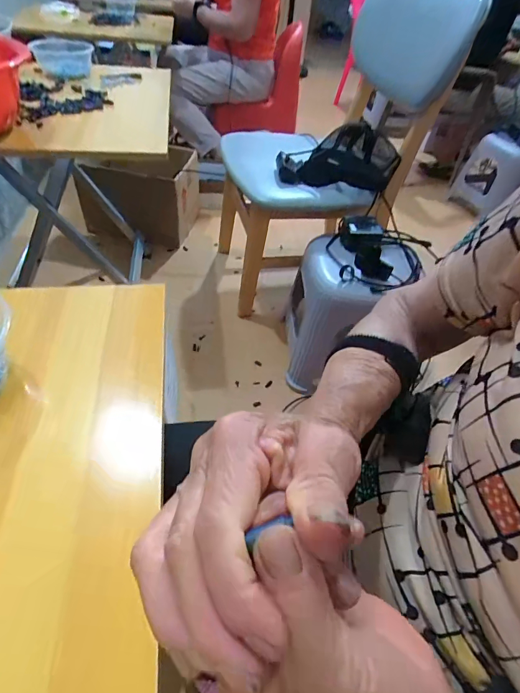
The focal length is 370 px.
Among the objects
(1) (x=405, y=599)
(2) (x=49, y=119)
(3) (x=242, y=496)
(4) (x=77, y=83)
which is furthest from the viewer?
(4) (x=77, y=83)

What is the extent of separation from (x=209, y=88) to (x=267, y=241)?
0.755 meters

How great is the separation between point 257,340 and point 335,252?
340 millimetres

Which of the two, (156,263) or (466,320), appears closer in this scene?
(466,320)

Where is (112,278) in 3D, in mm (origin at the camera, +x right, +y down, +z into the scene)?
(-422, -195, 1073)

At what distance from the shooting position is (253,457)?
0.501 feet

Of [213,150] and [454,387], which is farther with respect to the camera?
[213,150]

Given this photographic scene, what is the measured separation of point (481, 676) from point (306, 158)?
979mm

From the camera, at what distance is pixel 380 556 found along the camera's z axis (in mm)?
272

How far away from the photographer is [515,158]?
157.1 centimetres

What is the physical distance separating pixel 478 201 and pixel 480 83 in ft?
1.535

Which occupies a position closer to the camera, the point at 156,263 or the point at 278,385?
the point at 278,385

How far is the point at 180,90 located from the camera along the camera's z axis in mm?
1606

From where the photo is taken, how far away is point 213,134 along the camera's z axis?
1598 millimetres

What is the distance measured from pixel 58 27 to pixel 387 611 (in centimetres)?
227.9

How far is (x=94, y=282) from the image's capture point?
1179 millimetres

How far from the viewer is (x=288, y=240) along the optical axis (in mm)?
1359

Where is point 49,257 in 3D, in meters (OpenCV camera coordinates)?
(-0.659, -0.277, 1.171)

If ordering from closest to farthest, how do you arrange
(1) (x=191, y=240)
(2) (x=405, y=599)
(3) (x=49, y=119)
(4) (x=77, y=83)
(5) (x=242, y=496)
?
1. (5) (x=242, y=496)
2. (2) (x=405, y=599)
3. (3) (x=49, y=119)
4. (4) (x=77, y=83)
5. (1) (x=191, y=240)

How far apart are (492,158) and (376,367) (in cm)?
187.5

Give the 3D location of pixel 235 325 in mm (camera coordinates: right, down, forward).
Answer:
(-73, -63, 1106)

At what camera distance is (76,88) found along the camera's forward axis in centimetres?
87.9

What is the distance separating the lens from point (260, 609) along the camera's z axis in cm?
12.0
